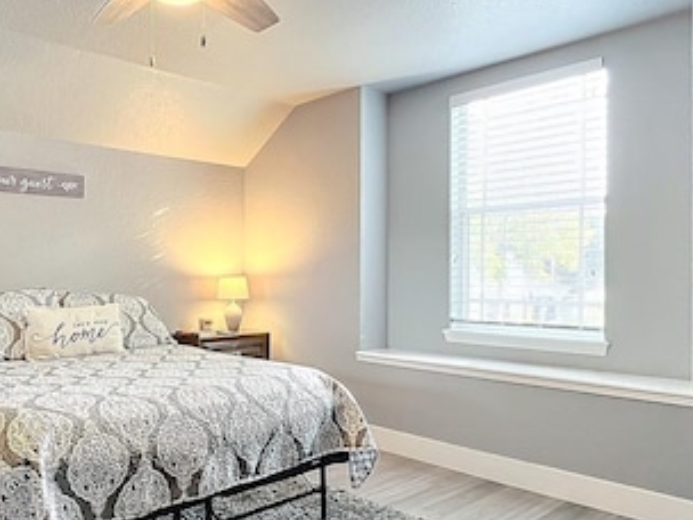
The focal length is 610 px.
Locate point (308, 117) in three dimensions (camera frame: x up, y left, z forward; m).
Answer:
(1.04, 0.32, 4.54)

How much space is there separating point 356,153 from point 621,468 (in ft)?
7.90

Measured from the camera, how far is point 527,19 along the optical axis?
10.9 feet

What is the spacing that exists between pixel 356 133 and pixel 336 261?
0.89 m

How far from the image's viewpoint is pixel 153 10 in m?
2.85

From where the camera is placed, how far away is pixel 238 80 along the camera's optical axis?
3.92m

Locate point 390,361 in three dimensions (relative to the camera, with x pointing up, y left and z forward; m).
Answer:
(-0.66, -0.24, 3.99)

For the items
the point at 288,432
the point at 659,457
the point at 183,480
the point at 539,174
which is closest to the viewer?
the point at 183,480

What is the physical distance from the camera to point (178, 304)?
14.6ft

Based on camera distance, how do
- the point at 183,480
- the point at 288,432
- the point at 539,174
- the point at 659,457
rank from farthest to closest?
the point at 539,174 > the point at 659,457 > the point at 288,432 > the point at 183,480

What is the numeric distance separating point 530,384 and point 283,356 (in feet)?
6.20

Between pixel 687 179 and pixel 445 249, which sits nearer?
pixel 687 179

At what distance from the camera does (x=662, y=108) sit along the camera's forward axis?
11.3 ft

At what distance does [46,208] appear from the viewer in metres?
3.71

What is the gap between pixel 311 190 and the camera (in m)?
4.54

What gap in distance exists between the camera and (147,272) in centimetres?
426

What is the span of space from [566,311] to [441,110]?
5.00 feet

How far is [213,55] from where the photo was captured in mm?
3466

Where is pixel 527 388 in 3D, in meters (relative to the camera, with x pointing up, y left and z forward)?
(-0.70, -0.92, 3.46)

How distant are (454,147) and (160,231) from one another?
2135 mm

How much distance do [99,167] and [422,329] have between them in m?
2.50

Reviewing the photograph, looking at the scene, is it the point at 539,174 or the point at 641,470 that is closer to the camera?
the point at 641,470

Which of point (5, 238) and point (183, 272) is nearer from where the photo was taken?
point (5, 238)
